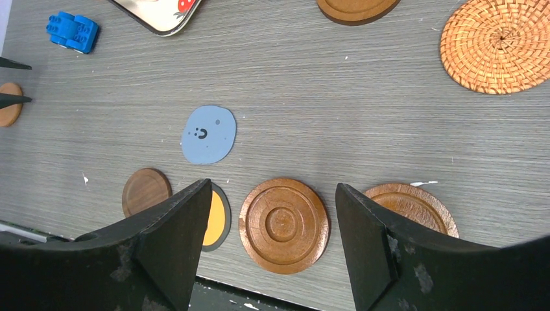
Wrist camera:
The range from the camera to the point at x=309, y=290 is 314 millimeters.
The segment joining the point at x=260, y=205 and the point at x=263, y=37 has a length of 218 millimeters.
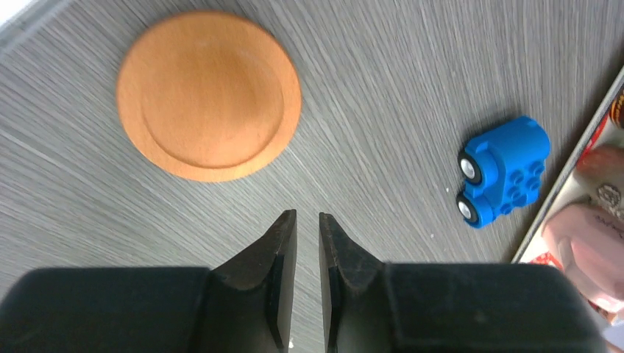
The range from the camera to the point at x=506, y=98 is 230 millimeters.
The segment joining the point at x=327, y=266 and the point at x=616, y=216 has a length of 332 millimeters.
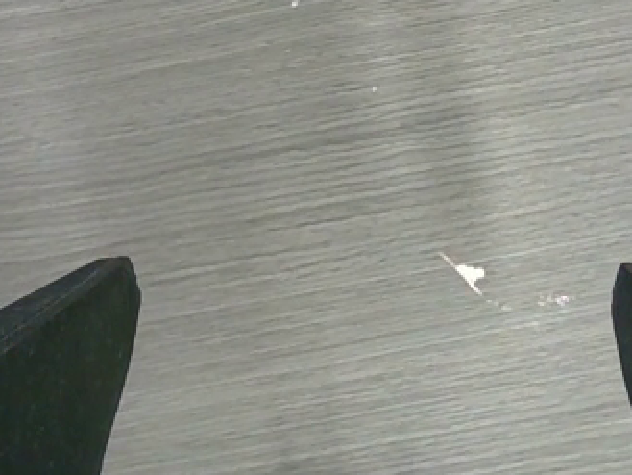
The range from the camera to the point at x=75, y=472 is 125 millimeters.
The segment joining the point at x=406, y=329 and the point at x=511, y=279 has a length of 47 millimeters.
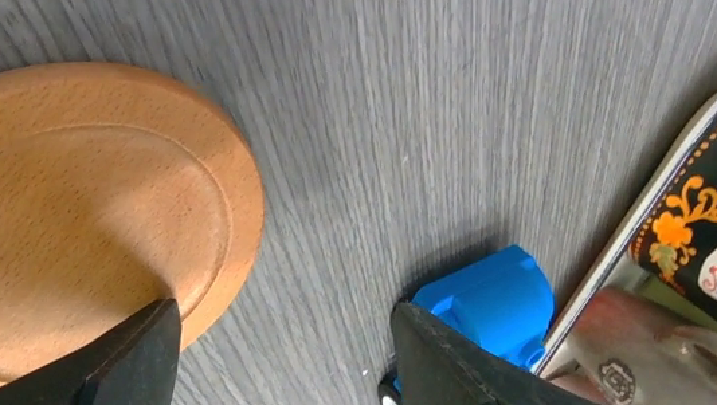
The range from the camera to the point at x=392, y=55 is 151 millimeters.
The segment joining the point at x=188, y=364 and the point at x=565, y=94 has a length of 153 millimeters.
